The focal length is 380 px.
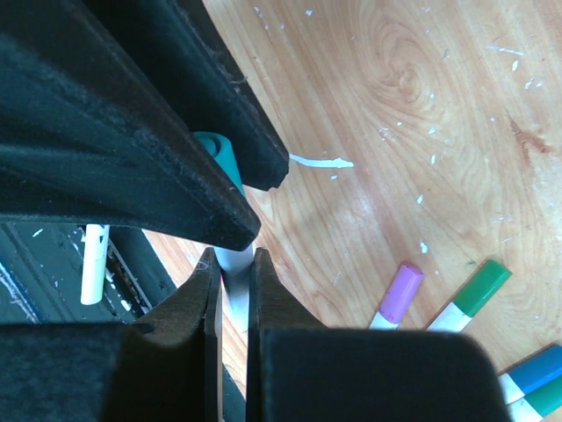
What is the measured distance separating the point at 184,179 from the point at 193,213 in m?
0.012

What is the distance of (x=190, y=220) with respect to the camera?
8.0cm

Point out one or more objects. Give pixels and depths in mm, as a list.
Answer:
- white pen (235, 262): 118 mm

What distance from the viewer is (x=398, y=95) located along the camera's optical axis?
18.9 centimetres

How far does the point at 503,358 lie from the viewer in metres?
0.215

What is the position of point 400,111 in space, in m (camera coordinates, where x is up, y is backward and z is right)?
(0.049, -0.190, 0.059)

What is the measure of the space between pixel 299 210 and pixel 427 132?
0.245 ft

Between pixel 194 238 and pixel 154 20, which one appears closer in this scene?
pixel 154 20

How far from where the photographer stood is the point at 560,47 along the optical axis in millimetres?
178

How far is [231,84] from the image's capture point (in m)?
0.074

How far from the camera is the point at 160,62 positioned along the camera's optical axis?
0.069m

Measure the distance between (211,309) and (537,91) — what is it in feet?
0.605

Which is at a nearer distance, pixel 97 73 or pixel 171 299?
pixel 97 73

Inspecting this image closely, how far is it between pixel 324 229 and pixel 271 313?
12.7 centimetres

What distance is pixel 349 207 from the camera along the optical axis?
204 millimetres

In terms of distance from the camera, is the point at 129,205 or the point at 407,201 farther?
the point at 407,201

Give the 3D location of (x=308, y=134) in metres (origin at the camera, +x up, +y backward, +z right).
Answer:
(0.039, -0.197, 0.014)

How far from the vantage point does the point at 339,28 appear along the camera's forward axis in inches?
7.26
